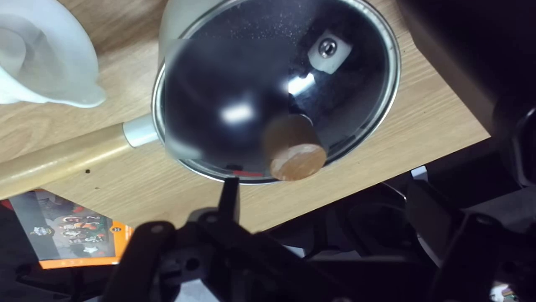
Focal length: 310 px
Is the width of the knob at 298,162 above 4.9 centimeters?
no
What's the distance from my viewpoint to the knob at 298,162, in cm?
18.1 centimeters
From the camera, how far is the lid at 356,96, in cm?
21.1 centimeters
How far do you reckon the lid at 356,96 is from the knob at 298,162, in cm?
6.8 centimeters
